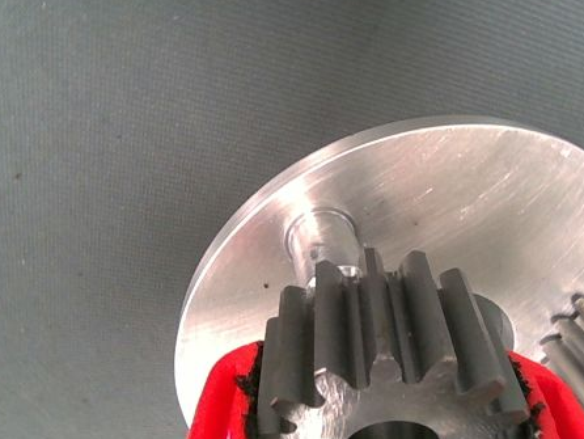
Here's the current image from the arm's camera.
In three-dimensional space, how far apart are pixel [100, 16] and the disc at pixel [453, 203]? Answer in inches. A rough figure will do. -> approx 3 inches
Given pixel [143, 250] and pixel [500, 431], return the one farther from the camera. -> I think pixel [143, 250].
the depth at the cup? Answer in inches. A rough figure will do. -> I don't see the cup anywhere in the frame.
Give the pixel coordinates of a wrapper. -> I can't answer that: there isn't a wrapper in the photo.
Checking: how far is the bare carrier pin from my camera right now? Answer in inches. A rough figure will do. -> Estimated at 4 inches.
